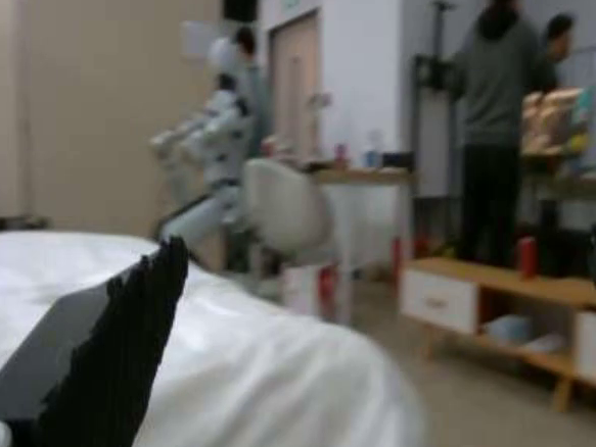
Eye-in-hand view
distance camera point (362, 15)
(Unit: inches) 179.9
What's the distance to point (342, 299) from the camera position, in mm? 2946
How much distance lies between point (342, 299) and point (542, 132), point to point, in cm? 164.1
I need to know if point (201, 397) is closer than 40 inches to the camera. yes
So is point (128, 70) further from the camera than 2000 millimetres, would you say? yes
